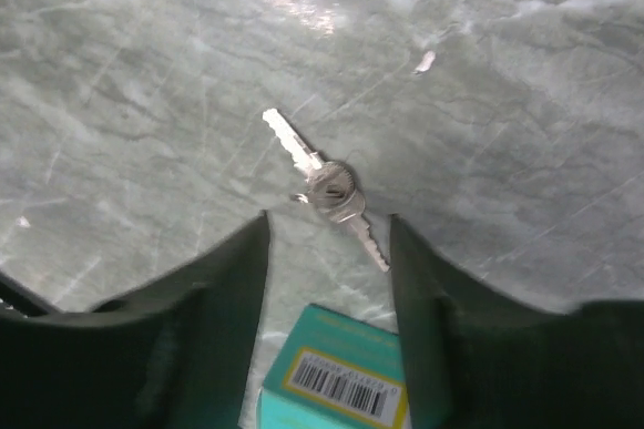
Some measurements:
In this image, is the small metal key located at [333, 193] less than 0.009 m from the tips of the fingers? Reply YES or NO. NO.
